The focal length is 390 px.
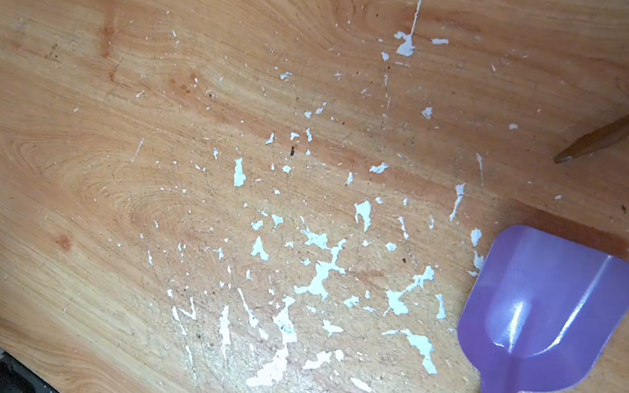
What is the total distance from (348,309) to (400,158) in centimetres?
10.2

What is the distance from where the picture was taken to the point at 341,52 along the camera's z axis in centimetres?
28.6

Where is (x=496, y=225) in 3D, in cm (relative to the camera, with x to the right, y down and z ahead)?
(11.2, 1.8, 25.5)

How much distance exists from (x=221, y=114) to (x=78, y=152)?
14.1 centimetres

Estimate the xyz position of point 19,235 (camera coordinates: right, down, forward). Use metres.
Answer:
(-0.277, 0.034, 0.334)

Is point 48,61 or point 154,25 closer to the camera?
point 154,25

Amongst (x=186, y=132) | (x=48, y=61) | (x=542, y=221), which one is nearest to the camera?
(x=542, y=221)

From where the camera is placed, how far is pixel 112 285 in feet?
1.014

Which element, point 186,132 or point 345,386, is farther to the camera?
point 186,132

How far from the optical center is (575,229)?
0.248m

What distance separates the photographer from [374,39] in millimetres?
282

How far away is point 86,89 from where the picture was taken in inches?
13.03

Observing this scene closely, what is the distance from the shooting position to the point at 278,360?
0.901 ft

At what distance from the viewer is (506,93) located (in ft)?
0.859

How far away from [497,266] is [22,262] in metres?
0.389

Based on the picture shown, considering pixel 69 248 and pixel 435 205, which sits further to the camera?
pixel 69 248

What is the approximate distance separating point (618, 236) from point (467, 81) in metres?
0.121

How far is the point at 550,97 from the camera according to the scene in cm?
25.7

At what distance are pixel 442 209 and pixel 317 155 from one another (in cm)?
9.1

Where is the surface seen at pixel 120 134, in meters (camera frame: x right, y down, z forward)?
(-0.166, -0.049, 0.319)

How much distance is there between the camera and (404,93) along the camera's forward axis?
0.899 feet

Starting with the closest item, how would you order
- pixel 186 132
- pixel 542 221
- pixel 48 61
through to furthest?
pixel 542 221, pixel 186 132, pixel 48 61

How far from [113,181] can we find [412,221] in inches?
9.56
